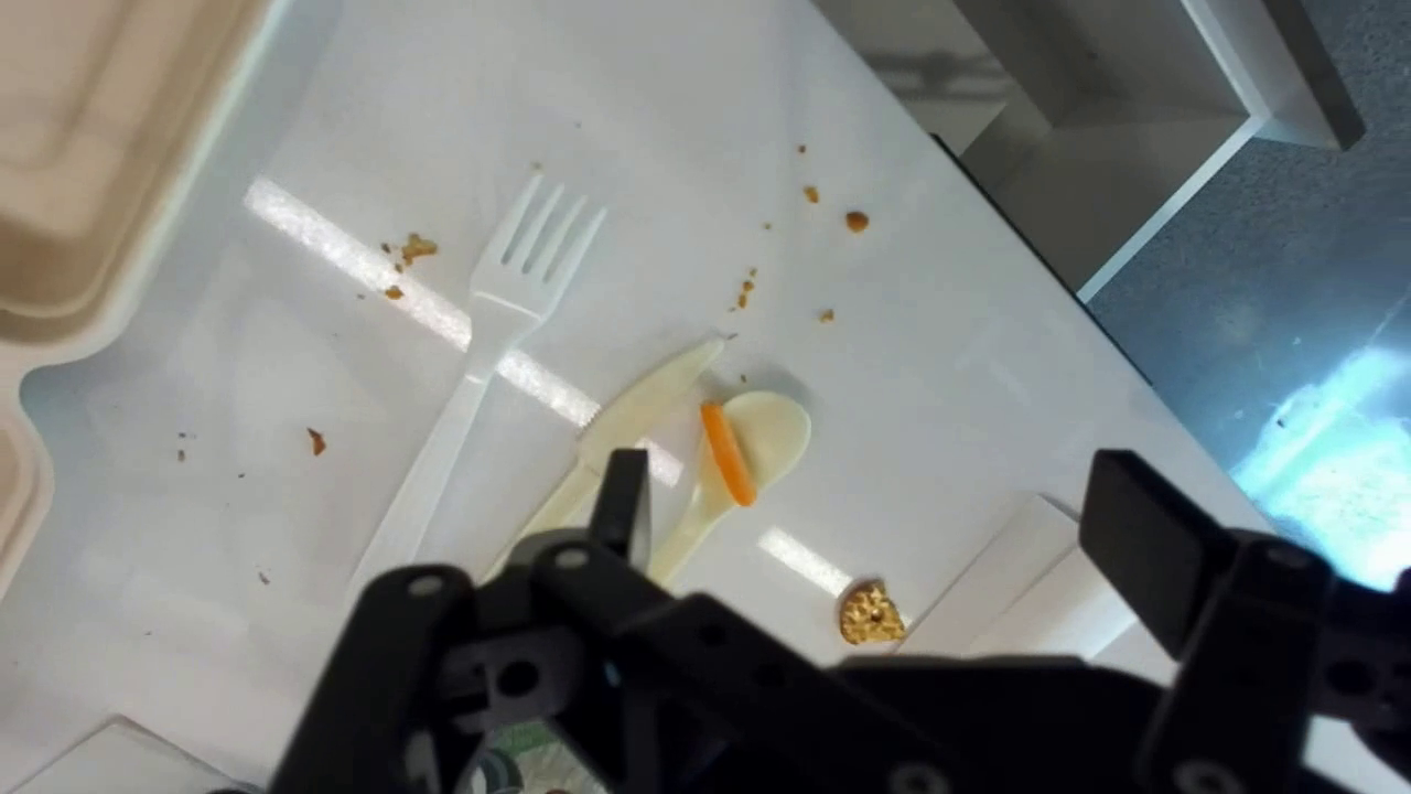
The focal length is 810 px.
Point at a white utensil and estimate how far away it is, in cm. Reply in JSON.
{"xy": [516, 282], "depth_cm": 25.3}
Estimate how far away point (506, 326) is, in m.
0.259
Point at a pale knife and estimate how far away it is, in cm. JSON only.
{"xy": [629, 415], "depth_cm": 28.2}
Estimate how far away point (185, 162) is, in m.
0.191
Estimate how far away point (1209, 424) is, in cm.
145.1
